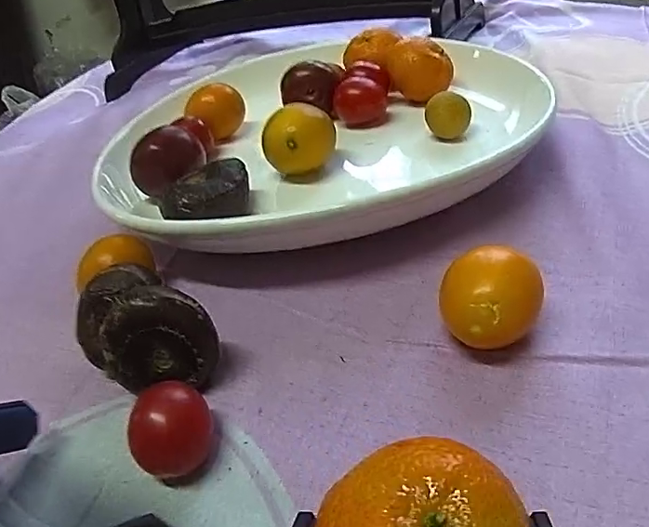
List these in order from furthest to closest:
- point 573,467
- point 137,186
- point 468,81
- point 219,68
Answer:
point 219,68 → point 468,81 → point 137,186 → point 573,467

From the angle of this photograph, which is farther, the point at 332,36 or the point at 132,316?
the point at 332,36

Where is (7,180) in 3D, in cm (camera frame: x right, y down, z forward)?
(-27.1, -8.2, 43.4)

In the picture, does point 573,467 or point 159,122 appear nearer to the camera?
point 573,467

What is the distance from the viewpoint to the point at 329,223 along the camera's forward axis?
215 mm

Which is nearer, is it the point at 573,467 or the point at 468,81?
the point at 573,467

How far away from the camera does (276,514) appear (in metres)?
0.155

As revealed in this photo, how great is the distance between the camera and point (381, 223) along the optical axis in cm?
22.3

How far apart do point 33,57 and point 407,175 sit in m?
1.638

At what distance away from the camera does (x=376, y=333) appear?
206mm

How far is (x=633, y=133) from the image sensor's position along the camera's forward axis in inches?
11.26

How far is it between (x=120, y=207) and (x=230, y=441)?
14.9cm

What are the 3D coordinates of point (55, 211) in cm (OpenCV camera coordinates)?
(-18.3, -4.2, 36.0)

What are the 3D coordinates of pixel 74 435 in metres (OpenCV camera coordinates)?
(-0.098, 0.060, 0.199)

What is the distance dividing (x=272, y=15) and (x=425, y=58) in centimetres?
24.8

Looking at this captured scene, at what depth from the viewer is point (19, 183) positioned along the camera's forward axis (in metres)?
0.420

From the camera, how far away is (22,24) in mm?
1427

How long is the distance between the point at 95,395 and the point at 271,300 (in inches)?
3.22

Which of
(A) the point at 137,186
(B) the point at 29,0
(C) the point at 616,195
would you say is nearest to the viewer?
(C) the point at 616,195

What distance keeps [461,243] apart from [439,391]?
0.263 feet

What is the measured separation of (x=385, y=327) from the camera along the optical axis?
20.7cm

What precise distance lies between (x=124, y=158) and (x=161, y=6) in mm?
366

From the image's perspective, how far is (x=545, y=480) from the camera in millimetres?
144
